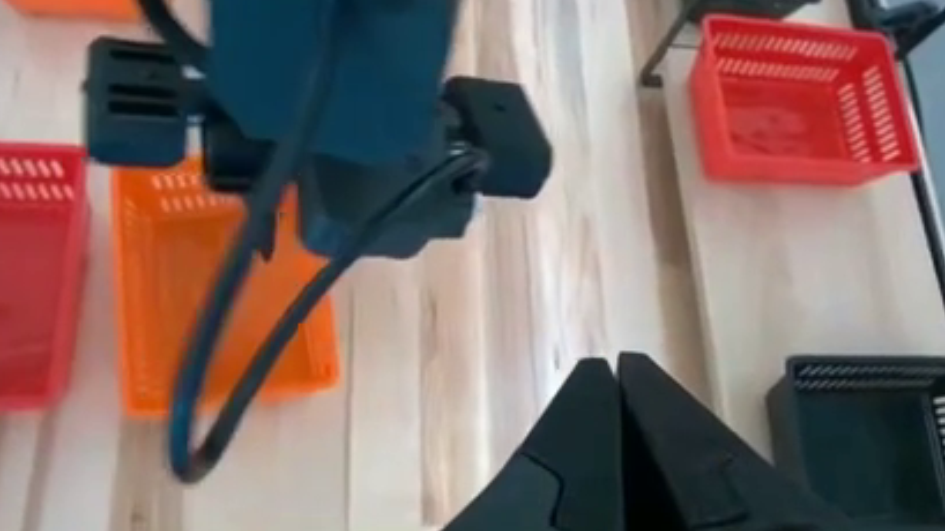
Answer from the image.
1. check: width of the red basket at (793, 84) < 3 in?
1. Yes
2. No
2
